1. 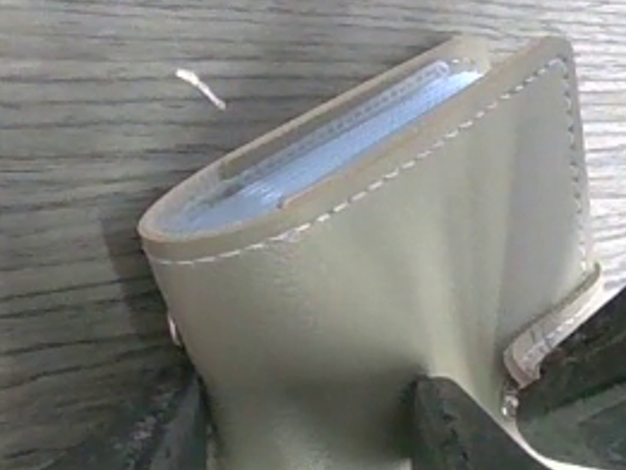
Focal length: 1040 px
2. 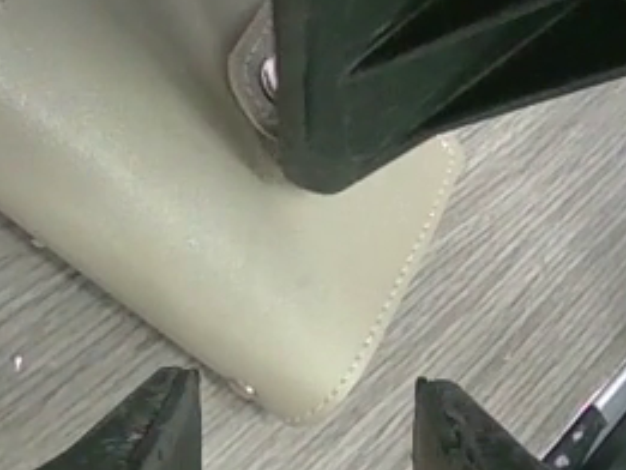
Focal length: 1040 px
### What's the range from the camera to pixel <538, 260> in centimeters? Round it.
29 cm

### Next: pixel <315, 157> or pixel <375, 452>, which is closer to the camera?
pixel <315, 157>

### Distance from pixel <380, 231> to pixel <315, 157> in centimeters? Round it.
4 cm

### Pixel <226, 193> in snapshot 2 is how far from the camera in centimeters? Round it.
20 cm

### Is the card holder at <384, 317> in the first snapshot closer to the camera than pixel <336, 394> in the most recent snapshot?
yes

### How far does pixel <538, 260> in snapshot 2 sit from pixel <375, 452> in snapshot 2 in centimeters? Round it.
8 cm

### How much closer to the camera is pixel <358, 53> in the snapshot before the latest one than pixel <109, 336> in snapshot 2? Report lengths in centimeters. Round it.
4 cm

